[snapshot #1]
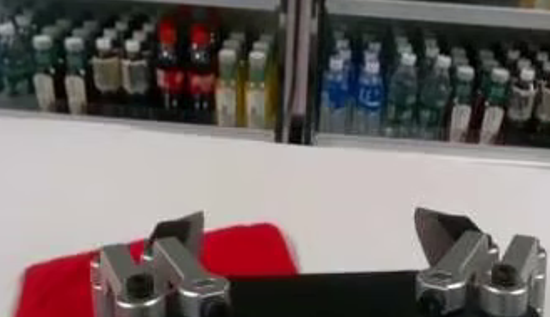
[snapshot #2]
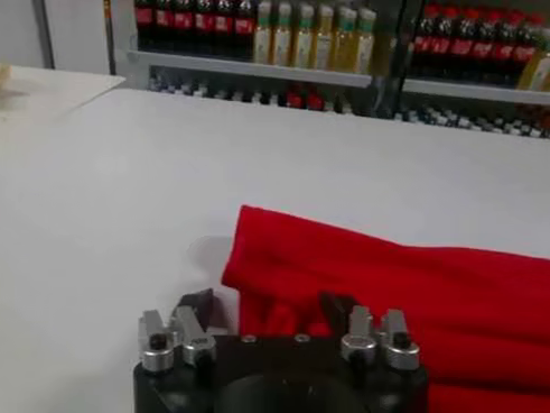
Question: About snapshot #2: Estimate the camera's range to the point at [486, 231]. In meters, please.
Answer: Somewhere near 0.36 metres.

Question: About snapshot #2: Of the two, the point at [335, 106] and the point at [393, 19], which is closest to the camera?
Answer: Should be the point at [393, 19].

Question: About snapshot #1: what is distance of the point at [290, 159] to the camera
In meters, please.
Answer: I'd say 0.44 metres.

